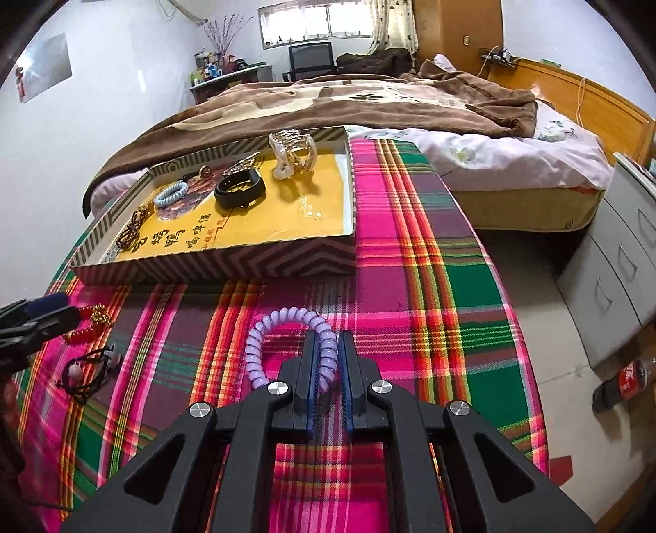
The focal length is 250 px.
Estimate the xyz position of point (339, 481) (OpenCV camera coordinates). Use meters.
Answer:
(0.006, 0.096, 0.089)

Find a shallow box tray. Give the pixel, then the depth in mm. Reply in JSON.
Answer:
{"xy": [213, 267], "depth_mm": 165}

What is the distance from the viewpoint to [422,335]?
13.5 centimetres

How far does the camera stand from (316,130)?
29.5 cm

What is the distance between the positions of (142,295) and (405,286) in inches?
8.50

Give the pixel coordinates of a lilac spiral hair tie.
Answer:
(263, 332)

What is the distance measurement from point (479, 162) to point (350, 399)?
1.958ft

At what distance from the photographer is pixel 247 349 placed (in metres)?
0.128

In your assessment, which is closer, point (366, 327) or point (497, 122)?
point (366, 327)

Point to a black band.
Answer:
(240, 187)

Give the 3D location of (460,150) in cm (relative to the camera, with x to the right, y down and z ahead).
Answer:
(30.7, -28.5, 46.6)

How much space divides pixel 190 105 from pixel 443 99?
2226mm

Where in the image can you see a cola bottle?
(623, 381)

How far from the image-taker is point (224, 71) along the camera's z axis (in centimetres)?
177.2

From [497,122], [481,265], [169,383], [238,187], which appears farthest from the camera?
[497,122]

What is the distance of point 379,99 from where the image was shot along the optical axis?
78.1 cm

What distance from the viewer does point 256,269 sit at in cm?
16.7

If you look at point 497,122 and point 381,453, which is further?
point 497,122

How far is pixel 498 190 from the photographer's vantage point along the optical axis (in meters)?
0.490

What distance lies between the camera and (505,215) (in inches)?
21.19

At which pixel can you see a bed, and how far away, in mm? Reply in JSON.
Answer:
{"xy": [369, 103], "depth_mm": 715}

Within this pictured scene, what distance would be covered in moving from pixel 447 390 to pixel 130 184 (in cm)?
81.2

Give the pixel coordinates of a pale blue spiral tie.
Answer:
(172, 193)
